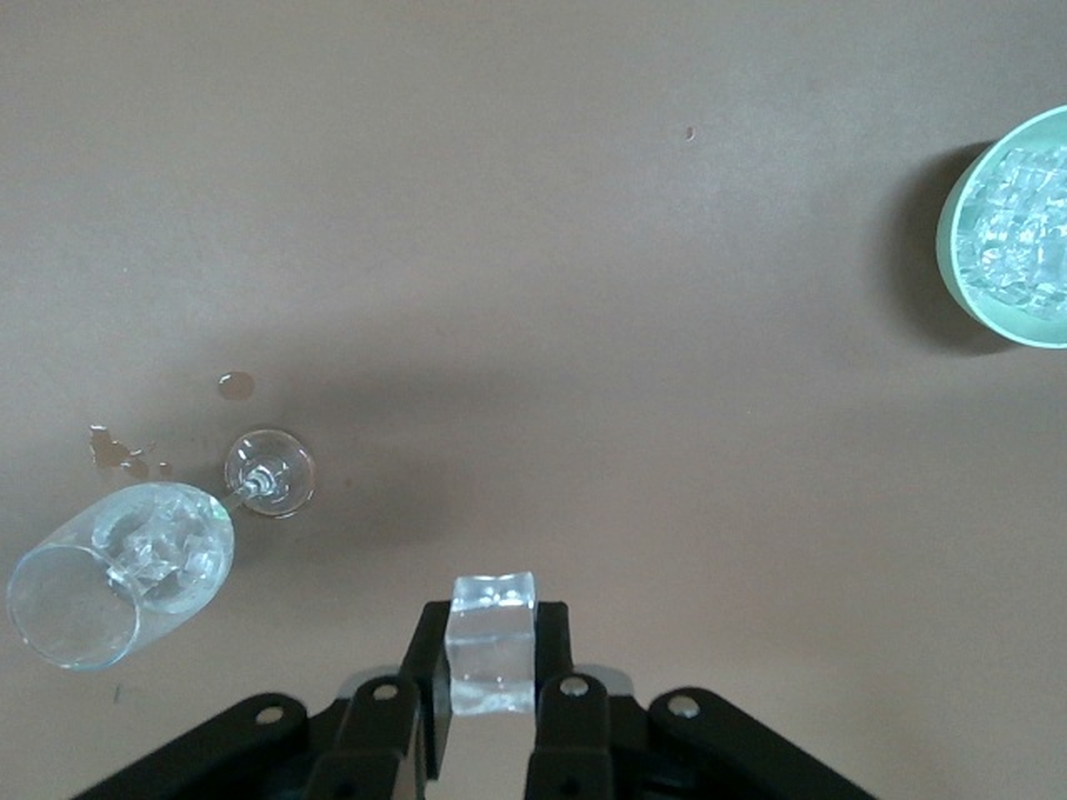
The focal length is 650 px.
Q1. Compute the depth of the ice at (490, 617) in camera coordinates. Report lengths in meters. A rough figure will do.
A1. Approximately 0.14 m.

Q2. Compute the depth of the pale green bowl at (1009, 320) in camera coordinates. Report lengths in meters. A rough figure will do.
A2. Approximately 0.39 m.

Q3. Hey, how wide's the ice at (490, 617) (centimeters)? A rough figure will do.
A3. Approximately 2 cm.

